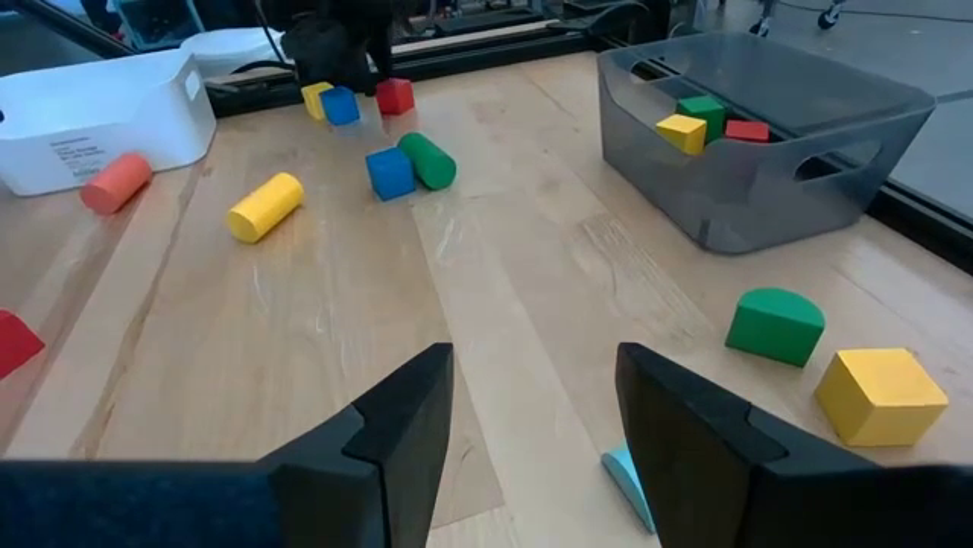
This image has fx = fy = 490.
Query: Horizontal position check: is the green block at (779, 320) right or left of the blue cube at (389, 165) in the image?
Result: right
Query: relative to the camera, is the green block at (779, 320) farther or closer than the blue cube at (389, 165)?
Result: closer
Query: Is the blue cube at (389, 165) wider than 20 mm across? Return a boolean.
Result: true
